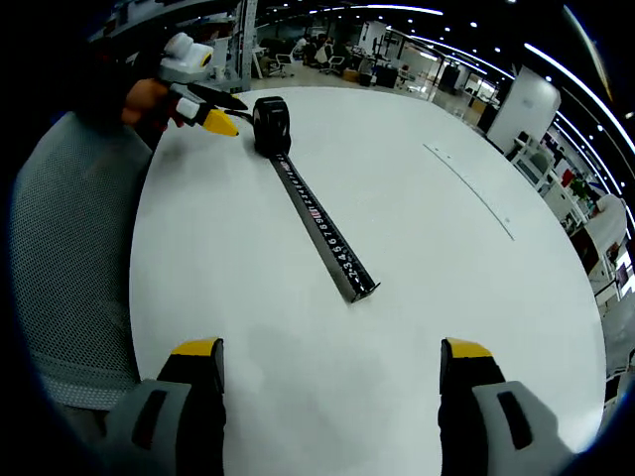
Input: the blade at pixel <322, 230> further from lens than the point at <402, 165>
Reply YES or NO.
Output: NO.
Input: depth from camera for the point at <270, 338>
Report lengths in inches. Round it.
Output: 6 in.
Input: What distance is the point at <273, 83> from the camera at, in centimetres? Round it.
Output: 287 cm.
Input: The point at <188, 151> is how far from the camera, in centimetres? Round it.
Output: 29 cm.
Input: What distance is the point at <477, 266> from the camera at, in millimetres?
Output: 240 mm.
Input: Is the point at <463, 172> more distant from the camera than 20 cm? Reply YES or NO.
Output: YES.
